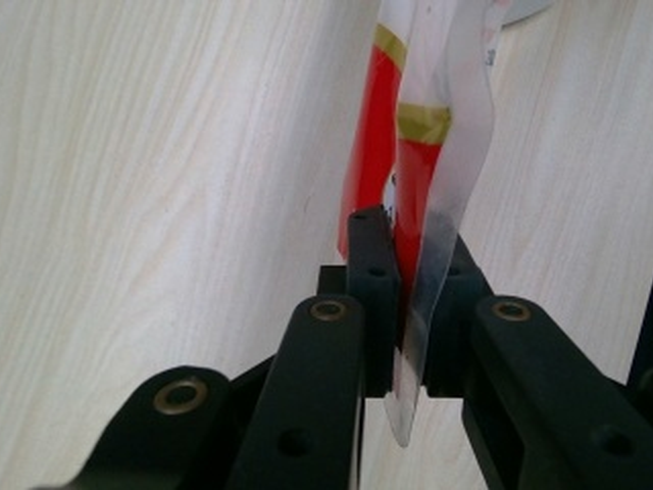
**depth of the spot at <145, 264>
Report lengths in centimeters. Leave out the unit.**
24.9

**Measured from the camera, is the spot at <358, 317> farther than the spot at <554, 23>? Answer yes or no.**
No

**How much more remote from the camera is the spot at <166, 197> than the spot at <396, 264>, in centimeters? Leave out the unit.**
15.7

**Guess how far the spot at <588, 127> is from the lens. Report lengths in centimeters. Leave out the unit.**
21.9

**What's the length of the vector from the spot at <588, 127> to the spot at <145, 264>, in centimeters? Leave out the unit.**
24.7

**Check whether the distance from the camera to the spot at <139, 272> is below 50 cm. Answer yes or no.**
Yes

